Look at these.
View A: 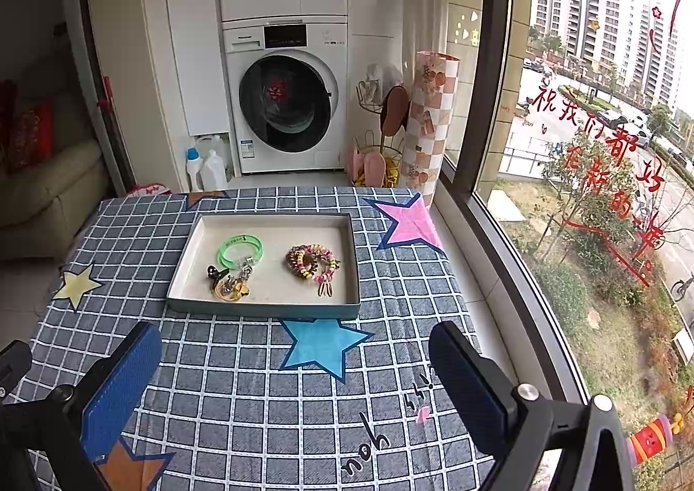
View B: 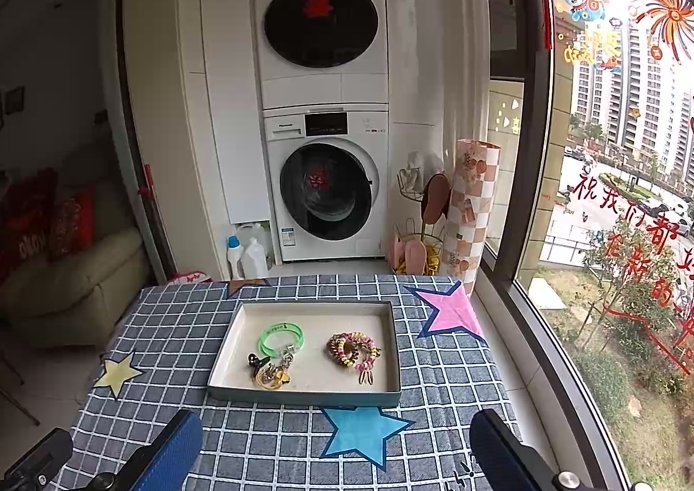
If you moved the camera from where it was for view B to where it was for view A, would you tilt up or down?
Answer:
down
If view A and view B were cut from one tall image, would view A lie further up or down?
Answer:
down
